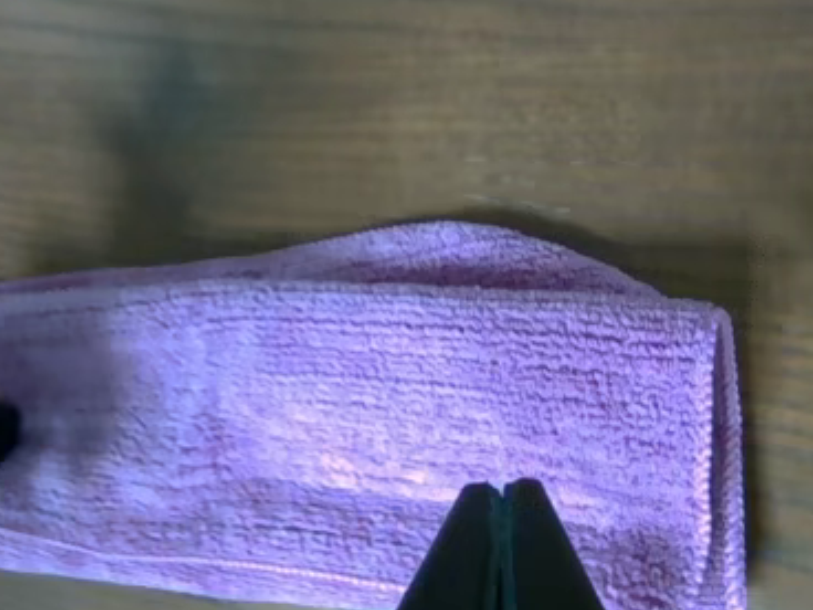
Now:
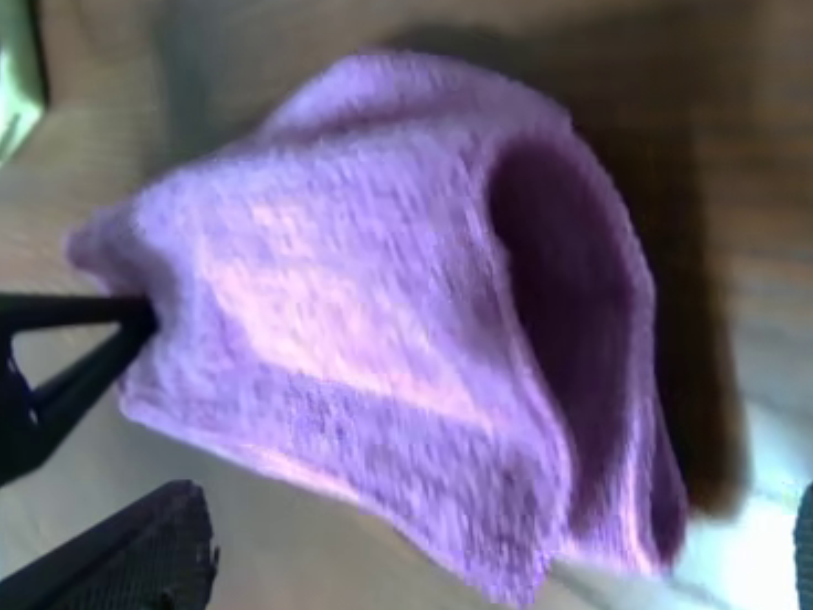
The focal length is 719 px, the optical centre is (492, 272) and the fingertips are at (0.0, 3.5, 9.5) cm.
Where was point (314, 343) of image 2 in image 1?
[392, 457]
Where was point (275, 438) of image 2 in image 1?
[288, 552]
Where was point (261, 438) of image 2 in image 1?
[263, 554]
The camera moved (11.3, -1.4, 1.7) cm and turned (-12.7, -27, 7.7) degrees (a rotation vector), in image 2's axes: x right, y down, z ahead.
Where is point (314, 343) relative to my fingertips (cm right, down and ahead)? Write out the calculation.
Same point in image 1: (392, 457)
Lens distortion: small
Corrected for the turn = (392, 457) rotated by (12.7, 27, -7.7) degrees = (755, 285)
Disparity in x = 755 − 314 = 441 px
Pixels from centre = 755 − 492 = 263 px
Depth = (focal length × move right − pixels from centre × move ahead) ÷ disparity = (719 × 11.3 − 263 × 1.7) ÷ 441 = (8124.7 − 447.1) ÷ 441 = 7677.6 ÷ 441 = 17.4 cm
Right of the camera = (x − centre x) × depth ÷ focal length = (314 − 492) × 17.4 ÷ 719 = -4.3 cm
Down from the camera = (y − centre y) × depth ÷ focal length = (343 − 272) × 17.4 ÷ 719 = 1.7 cm
From the fingertips = (right, down, depth) − fingertips = (-4.3, 1.7, 17.4) − (0.0, 3.5, 9.5) = (-4.3, -1.8, 7.9) cm
Between the fingers? no
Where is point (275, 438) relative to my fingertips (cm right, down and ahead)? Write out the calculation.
Same point in image 1: (288, 552)
Lens distortion: small
Corrected for the turn = (288, 552) rotated by (12.7, 27, -7.7) degrees = (662, 377)
Disparity in x = 662 − 275 = 387 px
Pixels from centre = 662 − 492 = 170 px
Depth = (focal length × move right − pixels from centre × move ahead) ÷ disparity = (719 × 11.3 − 170 × 1.7) ÷ 387 = (8124.7 − 289) ÷ 387 = 7835.7 ÷ 387 = 20.2 cm
Right of the camera = (x − centre x) × depth ÷ focal length = (275 − 492) × 20.2 ÷ 719 = -6.1 cm
Down from the camera = (y − centre y) × depth ÷ focal length = (438 − 272) × 20.2 ÷ 719 = 4.7 cm
From the fingertips = (right, down, depth) − fingertips = (-6.1, 4.7, 20.2) − (0.0, 3.5, 9.5) = (-6.1, 1.2, 10.7) cm
Between the fingers? no
